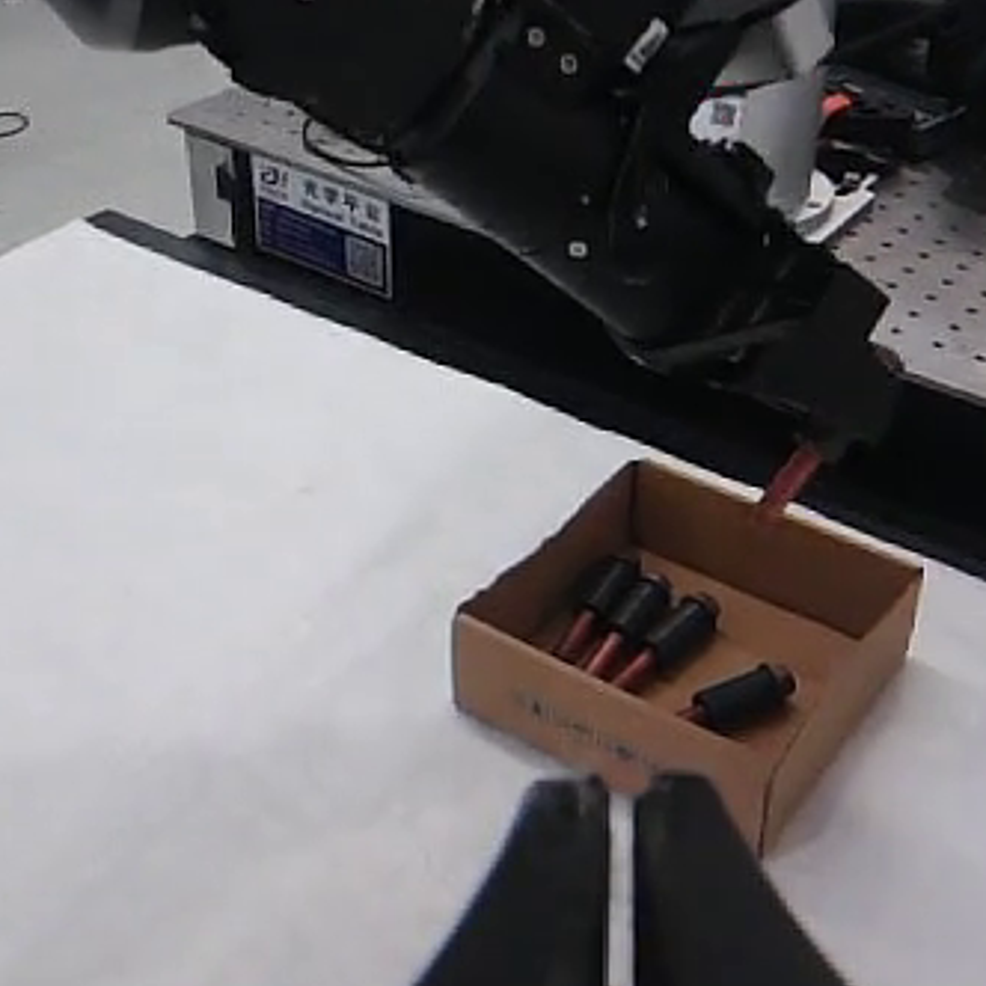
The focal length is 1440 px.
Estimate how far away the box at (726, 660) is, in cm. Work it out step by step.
Physical size ≈ 15.8 cm
Endpoints: (513, 569), (859, 717)
Size in the image = sqrt((859 - 513)^2 + (717 - 569)^2) = 376 px
Depth = focal length * physical size / size in the image = 1440 * 15.8 / 376 = 60.5 cm
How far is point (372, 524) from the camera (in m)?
0.709
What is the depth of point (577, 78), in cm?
40.4
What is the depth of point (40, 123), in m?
2.905
